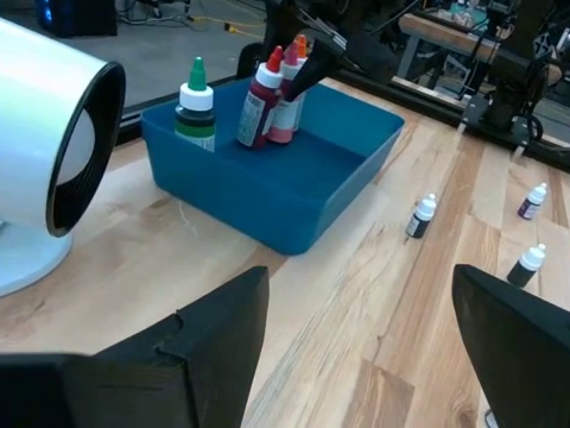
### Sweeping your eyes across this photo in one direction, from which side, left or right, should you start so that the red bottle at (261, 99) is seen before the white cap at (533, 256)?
Left

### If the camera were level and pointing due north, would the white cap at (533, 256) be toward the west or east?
East

